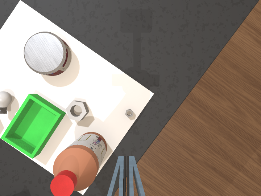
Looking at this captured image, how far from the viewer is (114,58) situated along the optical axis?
35.2 centimetres

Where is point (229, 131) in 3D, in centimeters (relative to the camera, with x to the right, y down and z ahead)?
(65.8, 22.3, 107.6)

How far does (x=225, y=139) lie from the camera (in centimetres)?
107.7

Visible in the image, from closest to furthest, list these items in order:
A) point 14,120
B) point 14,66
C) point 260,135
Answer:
point 14,120 < point 14,66 < point 260,135

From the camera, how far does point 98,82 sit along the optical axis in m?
0.35

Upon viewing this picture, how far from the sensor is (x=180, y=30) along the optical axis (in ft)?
1.15

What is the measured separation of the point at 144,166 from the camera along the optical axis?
1082 millimetres

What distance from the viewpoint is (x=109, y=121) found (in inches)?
13.98

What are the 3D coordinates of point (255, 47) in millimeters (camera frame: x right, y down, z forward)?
(825, -331, 1063)

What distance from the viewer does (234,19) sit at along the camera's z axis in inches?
13.77

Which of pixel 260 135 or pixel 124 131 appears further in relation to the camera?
pixel 260 135

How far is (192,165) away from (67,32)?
1.09 metres

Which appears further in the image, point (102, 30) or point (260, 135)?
point (260, 135)

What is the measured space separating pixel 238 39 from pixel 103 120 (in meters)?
1.13

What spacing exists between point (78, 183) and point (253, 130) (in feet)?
4.05

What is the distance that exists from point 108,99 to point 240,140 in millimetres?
1101

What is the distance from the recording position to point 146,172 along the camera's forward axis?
1.08 metres
